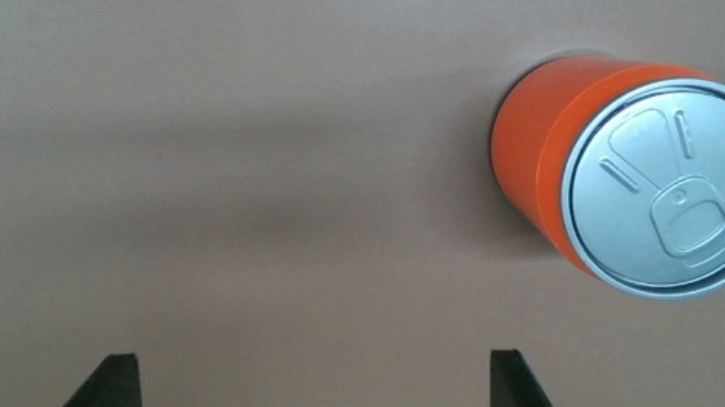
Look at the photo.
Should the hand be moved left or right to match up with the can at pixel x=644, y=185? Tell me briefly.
Right, that's it.
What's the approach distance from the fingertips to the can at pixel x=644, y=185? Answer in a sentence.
It's 0.264 m.
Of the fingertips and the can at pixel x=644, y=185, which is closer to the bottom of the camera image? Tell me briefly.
The fingertips are nearer the bottom of the camera image than the can at pixel x=644, y=185.
